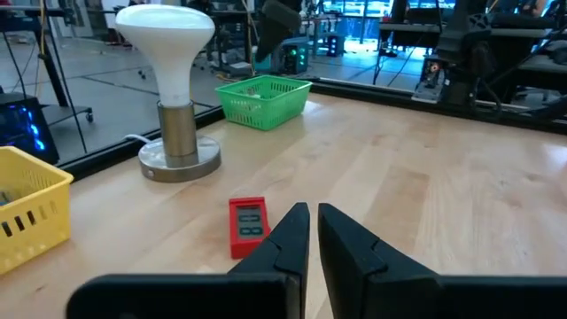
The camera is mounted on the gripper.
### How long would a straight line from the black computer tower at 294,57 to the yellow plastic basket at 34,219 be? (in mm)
4269 millimetres

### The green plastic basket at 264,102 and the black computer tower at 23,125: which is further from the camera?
the black computer tower

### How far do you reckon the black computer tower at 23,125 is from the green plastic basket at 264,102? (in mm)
2186 millimetres

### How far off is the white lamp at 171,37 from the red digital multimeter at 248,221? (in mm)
183 millimetres

